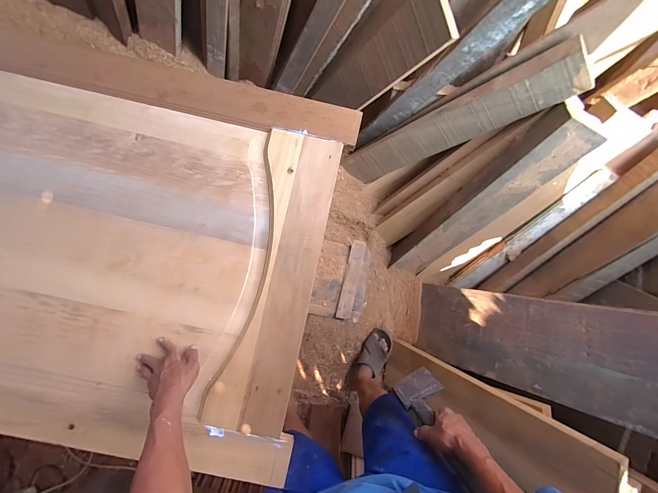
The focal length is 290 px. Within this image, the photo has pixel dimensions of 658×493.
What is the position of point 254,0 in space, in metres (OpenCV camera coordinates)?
(-0.183, -0.606, 0.726)

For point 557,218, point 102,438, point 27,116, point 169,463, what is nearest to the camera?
point 169,463

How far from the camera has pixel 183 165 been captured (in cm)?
72.0

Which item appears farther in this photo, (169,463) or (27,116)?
(27,116)

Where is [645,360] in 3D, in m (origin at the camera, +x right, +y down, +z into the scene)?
(0.733, 0.264, 0.665)

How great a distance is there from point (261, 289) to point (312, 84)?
63.4cm

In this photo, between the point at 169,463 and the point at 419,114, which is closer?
the point at 169,463

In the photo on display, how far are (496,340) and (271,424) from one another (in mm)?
730

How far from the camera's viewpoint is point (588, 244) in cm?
80.9

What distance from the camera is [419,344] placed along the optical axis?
1.166m

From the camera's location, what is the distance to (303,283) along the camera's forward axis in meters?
0.694

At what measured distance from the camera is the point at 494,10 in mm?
548

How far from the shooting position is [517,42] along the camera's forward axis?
0.767 metres

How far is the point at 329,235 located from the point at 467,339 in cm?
61.8

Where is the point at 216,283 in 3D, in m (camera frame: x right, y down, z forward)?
(-0.264, 0.086, 0.698)

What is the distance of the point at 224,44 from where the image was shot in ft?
2.786

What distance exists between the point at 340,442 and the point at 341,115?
1156 millimetres

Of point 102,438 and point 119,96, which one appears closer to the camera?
point 102,438

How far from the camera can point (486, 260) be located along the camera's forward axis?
105.5 centimetres

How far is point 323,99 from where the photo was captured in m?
0.875

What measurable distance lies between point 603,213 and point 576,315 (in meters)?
0.287

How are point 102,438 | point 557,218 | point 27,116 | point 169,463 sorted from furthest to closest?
point 557,218
point 27,116
point 102,438
point 169,463

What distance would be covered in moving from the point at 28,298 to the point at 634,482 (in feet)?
4.462
